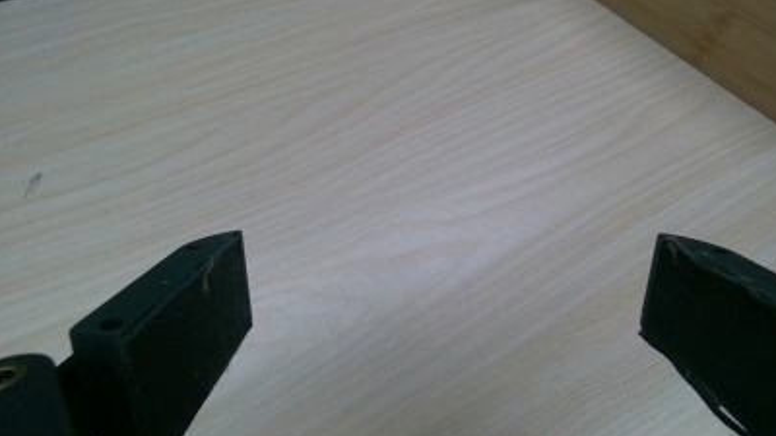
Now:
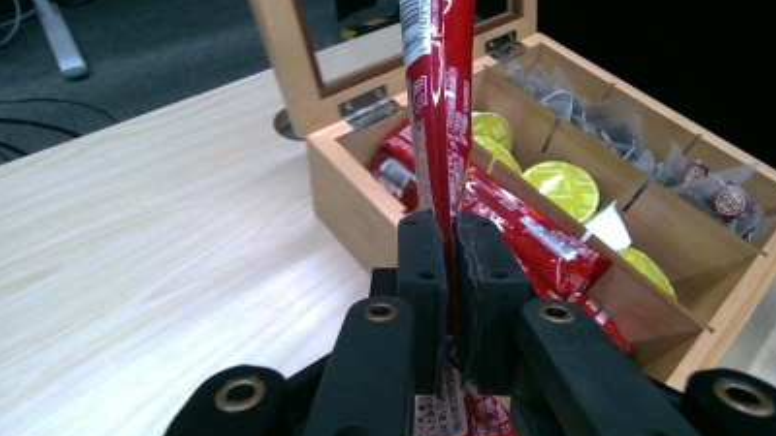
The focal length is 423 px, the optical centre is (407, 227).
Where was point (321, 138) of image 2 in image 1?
out of view
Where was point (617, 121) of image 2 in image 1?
out of view
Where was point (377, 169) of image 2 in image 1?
out of view
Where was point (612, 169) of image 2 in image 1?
out of view
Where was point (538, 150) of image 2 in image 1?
out of view
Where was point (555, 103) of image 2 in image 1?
out of view
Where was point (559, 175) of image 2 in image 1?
out of view
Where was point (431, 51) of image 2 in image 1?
out of view
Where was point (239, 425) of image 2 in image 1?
on the gripper
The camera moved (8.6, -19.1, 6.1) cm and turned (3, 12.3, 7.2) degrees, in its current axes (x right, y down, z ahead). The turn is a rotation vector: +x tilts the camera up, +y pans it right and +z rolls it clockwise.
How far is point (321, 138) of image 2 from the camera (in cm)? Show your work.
In image 1: out of view, so can't triangulate
Depth by eye ≈ 25.1 cm
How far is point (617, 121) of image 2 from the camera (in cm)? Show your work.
In image 1: out of view, so can't triangulate
Depth by eye ≈ 31.3 cm
